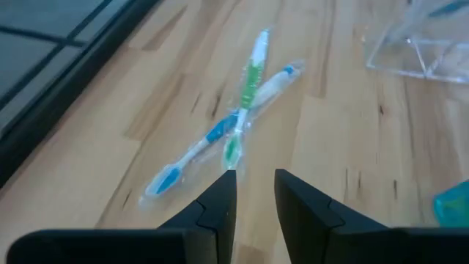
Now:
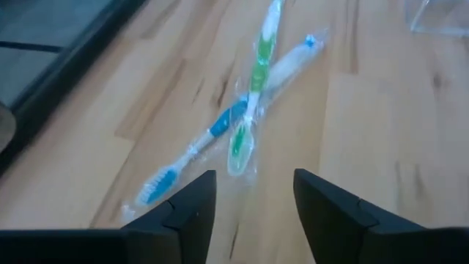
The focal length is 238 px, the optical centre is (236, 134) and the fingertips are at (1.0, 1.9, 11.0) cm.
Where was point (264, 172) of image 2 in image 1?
[250, 174]
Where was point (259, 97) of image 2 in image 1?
[247, 113]
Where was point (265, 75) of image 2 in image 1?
[253, 95]
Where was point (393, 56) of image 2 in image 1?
[352, 87]
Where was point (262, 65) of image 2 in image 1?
[251, 87]
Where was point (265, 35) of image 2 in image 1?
[254, 62]
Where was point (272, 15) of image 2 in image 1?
[260, 45]
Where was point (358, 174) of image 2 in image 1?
[318, 175]
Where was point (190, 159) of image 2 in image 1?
[189, 160]
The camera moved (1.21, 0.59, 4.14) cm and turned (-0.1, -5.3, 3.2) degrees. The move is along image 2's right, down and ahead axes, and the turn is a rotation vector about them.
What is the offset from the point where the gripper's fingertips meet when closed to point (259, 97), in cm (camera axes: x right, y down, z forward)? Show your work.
Match in image 1: (247, 113)
Lens distortion: small
With the camera's turn undone = (247, 113) rotated by (0.1, 5.3, -3.2) degrees = (268, 111)
Shift in y = 111 - 97 = 14 px
Pixels from centre = 111 - 134 = -23 px
Depth = (focal length · move down - pixels from centre · move ahead) / shift = (238 · 0.59 - (-23) · 4.14) / 14 = (140.42 - (-95.22)) / 14 = 235.64 / 14 = 16.8 cm
Right of the camera = (x - centre x) · depth / focal length = (259 - 236) · 16.8 / 238 = 1.6 cm
Down from the camera = (y - centre y) · depth / focal length = (97 - 134) · 16.8 / 238 = -2.6 cm
From the fingertips = (right, down, depth) - fingertips = (1.6, -2.6, 16.8) - (1.0, 1.9, 11.0) = (0.6, -4.5, 5.8) cm
Between the fingers? no
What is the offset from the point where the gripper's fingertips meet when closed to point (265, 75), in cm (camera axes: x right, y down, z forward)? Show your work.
Match in image 1: (253, 95)
Lens distortion: small
With the camera's turn undone = (253, 95) rotated by (0.1, 5.3, -3.2) degrees = (273, 93)
Shift in y = 93 - 75 = 18 px
Pixels from centre = 93 - 134 = -41 px
Depth = (focal length · move down - pixels from centre · move ahead) / shift = (238 · 0.59 - (-41) · 4.14) / 18 = (140.42 - (-169.74)) / 18 = 310.16 / 18 = 17.2 cm
Right of the camera = (x - centre x) · depth / focal length = (265 - 236) · 17.2 / 238 = 2.1 cm
Down from the camera = (y - centre y) · depth / focal length = (75 - 134) · 17.2 / 238 = -4.3 cm
From the fingertips = (right, down, depth) - fingertips = (2.1, -4.3, 17.2) - (1.0, 1.9, 11.0) = (1.1, -6.2, 6.2) cm
Between the fingers? no
